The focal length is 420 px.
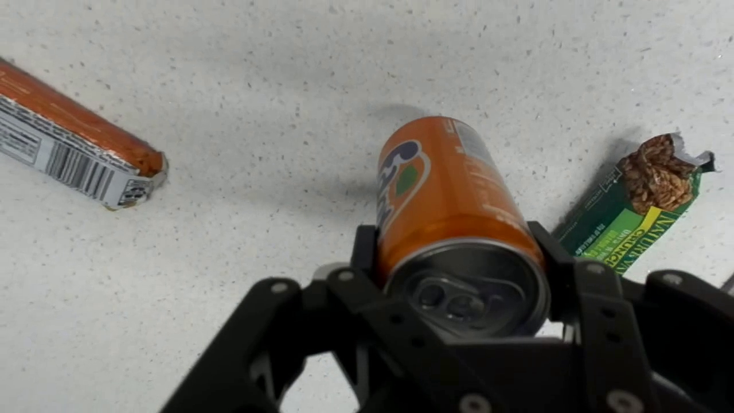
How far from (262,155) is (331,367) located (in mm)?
165

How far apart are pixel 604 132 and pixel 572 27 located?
0.060 meters

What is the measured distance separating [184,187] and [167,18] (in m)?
0.095

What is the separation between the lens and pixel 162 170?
0.244 m

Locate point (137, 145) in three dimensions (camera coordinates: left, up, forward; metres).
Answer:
(0.129, 0.034, 0.234)

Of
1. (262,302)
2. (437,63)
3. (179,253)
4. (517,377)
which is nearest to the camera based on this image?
(517,377)

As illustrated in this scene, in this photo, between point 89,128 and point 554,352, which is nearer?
point 554,352

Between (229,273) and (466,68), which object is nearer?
(466,68)

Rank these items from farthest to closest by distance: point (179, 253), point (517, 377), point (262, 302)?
point (179, 253) > point (262, 302) > point (517, 377)

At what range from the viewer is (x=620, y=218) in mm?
222

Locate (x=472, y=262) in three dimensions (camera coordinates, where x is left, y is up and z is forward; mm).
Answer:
(-31, -17, 127)

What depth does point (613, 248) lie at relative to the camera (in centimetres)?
23.4

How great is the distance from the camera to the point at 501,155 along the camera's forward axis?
0.776ft

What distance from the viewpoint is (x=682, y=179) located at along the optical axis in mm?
210

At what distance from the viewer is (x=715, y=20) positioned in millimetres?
200

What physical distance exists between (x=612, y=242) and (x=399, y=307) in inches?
7.15

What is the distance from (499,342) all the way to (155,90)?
8.63 inches

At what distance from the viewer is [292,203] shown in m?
0.259

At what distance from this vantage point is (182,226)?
271mm

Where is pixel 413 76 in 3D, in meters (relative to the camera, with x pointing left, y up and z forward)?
(-0.023, 0.068, 0.219)

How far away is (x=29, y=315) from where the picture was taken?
1.039 feet

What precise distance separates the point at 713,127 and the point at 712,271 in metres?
0.097

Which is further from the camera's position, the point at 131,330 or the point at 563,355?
the point at 131,330
